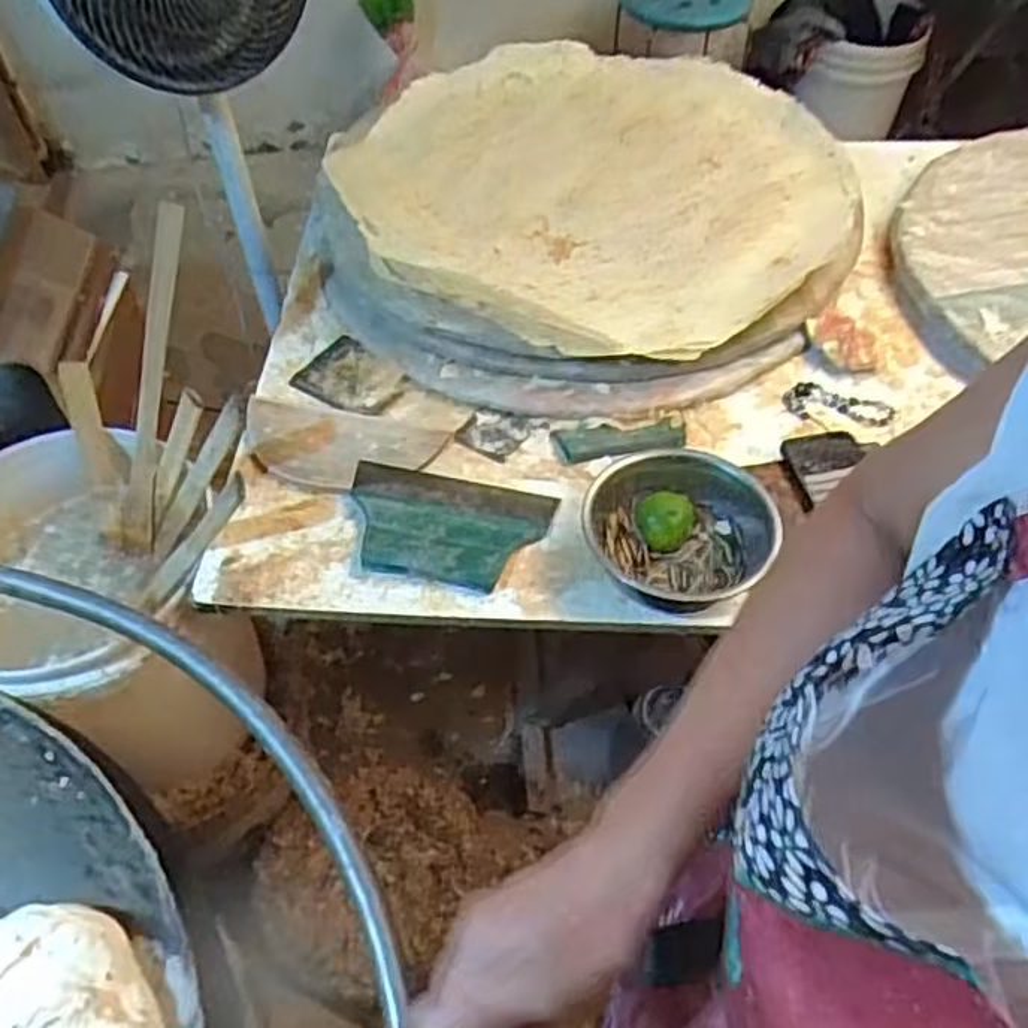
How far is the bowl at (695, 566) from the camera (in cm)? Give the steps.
Endpoints: (582, 526), (783, 526)
Actual size ≈ 18.0 cm
Apparent size = 783 − 582 = 201 px
Focal length ≈ 910 px
Distance = focal length × actual size / apparent size = 910 × 18.0 / 201 = 81.5 cm
